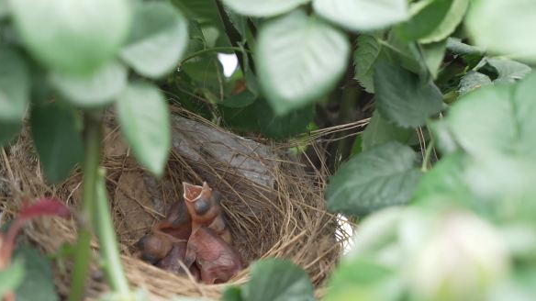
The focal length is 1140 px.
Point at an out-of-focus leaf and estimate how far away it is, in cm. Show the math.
Pixel: (299, 60)
Endpoints: (271, 105), (323, 22)
Size in the image = √((323 − 271)² + (105 − 22)²) = 98 px
Real size ≈ 3.0 cm
Distance = focal length × real size ÷ size in the image = 1140 × 3.0 ÷ 98 = 34.9 cm
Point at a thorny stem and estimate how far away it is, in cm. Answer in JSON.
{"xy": [87, 206], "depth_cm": 35.6}
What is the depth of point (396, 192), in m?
0.38
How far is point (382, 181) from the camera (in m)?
0.39
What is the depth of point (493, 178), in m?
0.31
